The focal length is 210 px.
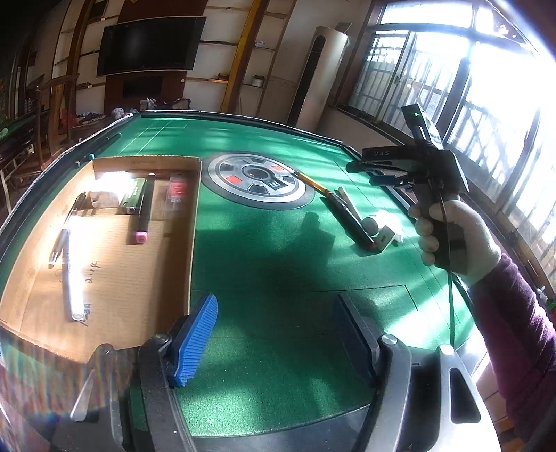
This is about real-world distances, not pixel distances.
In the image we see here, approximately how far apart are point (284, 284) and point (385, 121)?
6.346 feet

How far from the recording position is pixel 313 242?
0.967ft

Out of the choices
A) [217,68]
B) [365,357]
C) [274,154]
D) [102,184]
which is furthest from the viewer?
[217,68]

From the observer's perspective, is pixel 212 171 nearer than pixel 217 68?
Yes

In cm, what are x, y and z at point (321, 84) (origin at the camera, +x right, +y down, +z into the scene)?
(48.0, -158.8, 171.5)

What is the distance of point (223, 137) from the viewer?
0.526m

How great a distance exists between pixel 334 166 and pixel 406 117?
1.266ft

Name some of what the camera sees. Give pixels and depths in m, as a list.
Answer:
- box (104,243): 0.185 m

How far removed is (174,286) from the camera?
0.603ft

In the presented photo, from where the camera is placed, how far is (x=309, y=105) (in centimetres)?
187.2

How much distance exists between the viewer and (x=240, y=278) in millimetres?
218

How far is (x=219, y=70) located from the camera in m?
1.756

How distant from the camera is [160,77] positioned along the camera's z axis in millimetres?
1604

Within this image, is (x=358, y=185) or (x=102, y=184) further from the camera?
(x=358, y=185)

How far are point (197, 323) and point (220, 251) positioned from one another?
152 millimetres

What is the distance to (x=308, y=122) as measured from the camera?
2.016 m

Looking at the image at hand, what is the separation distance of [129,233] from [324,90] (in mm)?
2307

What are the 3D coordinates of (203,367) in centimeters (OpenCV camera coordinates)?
(-5.7, 10.2, 14.2)
